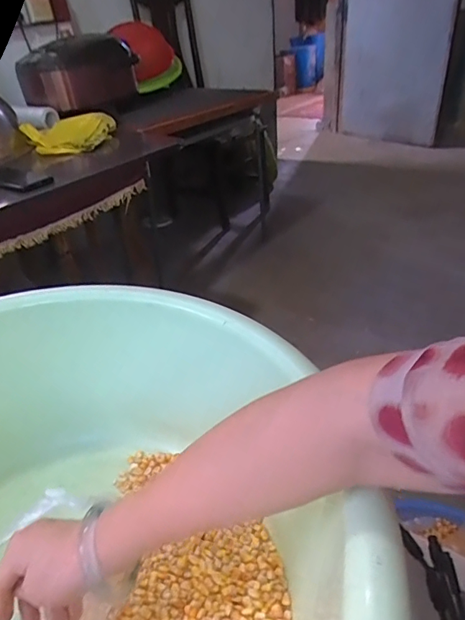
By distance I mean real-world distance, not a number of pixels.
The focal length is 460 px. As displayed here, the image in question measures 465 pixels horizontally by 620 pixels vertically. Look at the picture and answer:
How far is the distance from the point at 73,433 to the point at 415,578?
430 millimetres

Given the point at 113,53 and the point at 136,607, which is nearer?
the point at 136,607

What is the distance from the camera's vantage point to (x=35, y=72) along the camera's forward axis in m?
1.32

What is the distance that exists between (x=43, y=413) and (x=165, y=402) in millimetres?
159

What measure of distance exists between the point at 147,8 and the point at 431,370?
241.8 centimetres

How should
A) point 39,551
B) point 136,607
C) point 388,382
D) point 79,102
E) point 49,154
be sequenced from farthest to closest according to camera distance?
1. point 79,102
2. point 49,154
3. point 136,607
4. point 39,551
5. point 388,382

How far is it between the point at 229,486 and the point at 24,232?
793 mm

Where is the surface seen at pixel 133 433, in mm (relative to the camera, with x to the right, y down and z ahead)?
(-132, 165, 615)

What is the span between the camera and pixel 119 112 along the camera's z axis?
1372 mm

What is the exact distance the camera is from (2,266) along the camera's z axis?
4.665 feet

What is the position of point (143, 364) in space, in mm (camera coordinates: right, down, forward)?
(-112, 68, 577)

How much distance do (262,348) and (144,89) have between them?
1.46 meters

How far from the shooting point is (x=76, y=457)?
0.61 m

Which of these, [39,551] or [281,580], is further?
[281,580]

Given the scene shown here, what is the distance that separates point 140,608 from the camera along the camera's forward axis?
44.6cm

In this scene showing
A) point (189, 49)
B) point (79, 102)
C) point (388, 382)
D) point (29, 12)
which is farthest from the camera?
point (189, 49)

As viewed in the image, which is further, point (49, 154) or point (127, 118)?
point (127, 118)

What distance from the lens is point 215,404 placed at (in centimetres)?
58.5

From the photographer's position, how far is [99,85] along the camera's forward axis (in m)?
1.35

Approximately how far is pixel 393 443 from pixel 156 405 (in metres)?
0.40

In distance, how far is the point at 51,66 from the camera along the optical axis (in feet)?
4.29

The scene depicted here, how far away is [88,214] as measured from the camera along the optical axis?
1016 mm

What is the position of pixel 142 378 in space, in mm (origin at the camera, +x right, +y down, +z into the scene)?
(-114, 88, 587)
